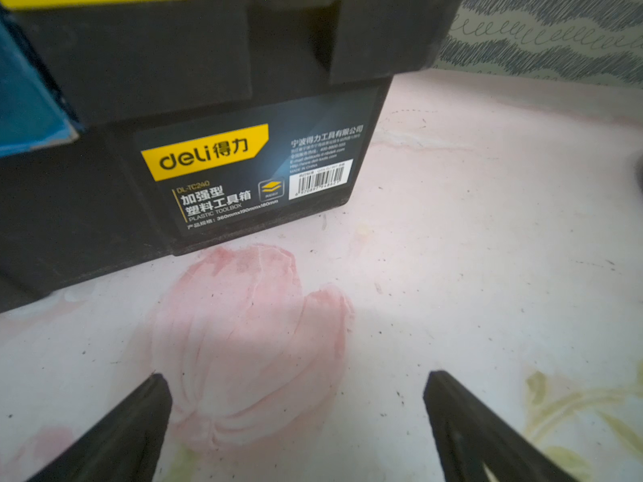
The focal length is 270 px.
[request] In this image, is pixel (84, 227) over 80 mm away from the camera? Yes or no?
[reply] Yes
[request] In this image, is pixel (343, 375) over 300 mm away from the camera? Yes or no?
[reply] No
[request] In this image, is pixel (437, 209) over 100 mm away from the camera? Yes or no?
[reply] Yes
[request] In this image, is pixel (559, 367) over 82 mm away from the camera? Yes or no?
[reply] Yes
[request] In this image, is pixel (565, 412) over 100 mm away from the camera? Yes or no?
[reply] Yes
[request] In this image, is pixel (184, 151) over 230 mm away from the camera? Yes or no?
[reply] No
